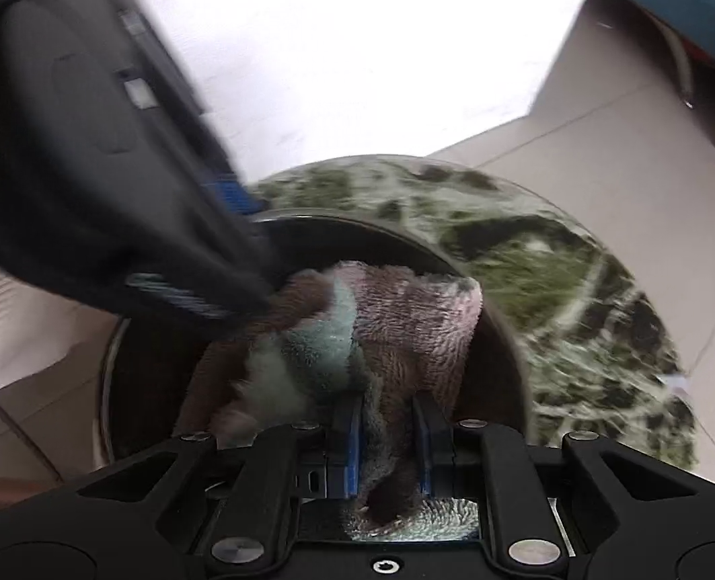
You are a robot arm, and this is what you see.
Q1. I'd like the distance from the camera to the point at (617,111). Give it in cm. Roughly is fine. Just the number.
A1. 125

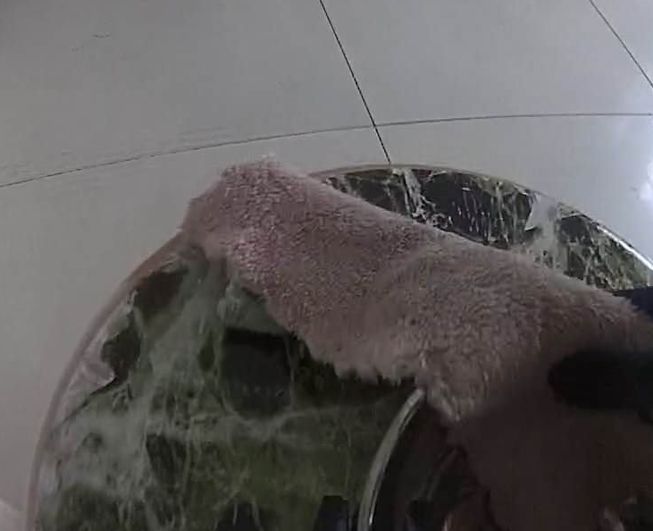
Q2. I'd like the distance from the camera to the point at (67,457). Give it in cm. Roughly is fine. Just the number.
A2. 20

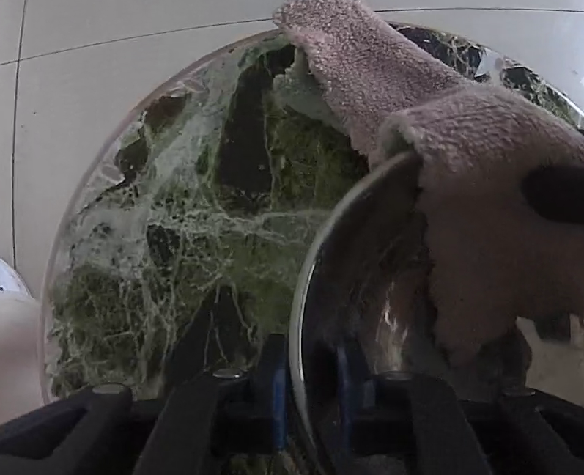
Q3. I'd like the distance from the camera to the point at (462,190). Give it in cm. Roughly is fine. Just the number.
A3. 16

